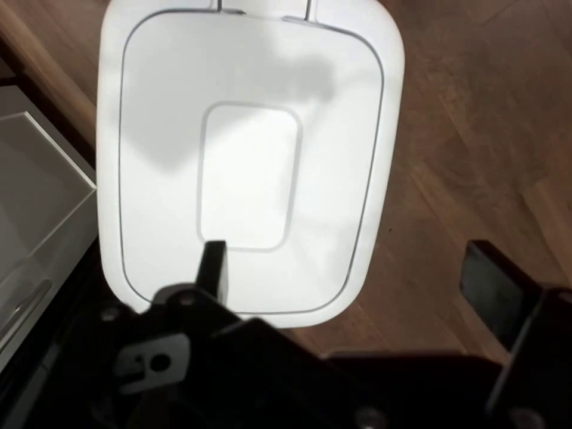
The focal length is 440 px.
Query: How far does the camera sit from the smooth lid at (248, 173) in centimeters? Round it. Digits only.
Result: 46
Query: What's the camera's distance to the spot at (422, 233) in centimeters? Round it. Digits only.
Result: 119
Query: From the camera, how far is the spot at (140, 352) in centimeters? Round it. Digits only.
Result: 11
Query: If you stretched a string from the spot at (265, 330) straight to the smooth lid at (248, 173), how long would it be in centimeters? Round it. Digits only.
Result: 38
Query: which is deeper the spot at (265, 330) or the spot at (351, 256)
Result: spot at (351, 256)
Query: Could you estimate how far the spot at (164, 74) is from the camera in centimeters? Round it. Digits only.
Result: 42
